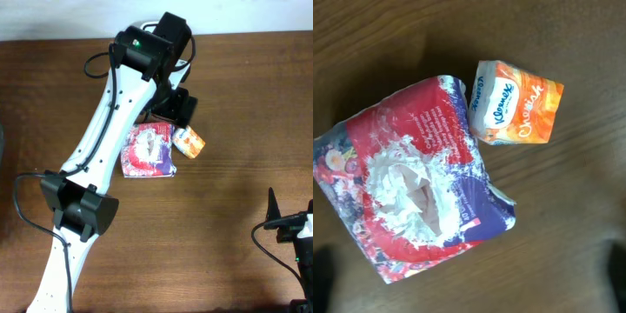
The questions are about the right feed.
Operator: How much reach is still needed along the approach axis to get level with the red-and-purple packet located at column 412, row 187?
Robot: 9.3 cm
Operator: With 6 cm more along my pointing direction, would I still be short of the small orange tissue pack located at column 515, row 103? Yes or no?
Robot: Yes
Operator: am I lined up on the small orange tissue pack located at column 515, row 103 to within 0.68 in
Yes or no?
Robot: No
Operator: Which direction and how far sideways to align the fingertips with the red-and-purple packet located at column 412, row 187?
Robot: Left: 4.1 cm
